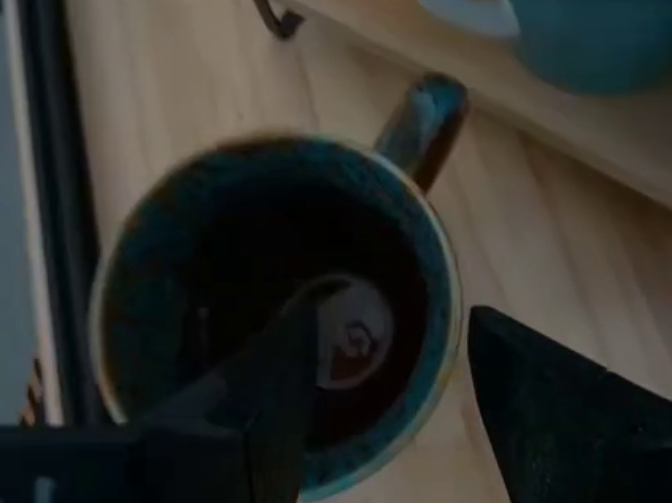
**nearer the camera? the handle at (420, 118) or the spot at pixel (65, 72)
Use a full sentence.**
When the handle at (420, 118) and the spot at pixel (65, 72) are compared by distance to the camera, the closer is the handle at (420, 118).

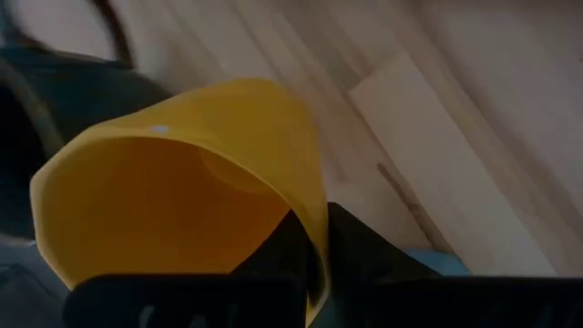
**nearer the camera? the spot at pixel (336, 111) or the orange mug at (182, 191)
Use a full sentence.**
When the spot at pixel (336, 111) and the orange mug at (182, 191) are compared by distance to the camera, the closer is the orange mug at (182, 191).

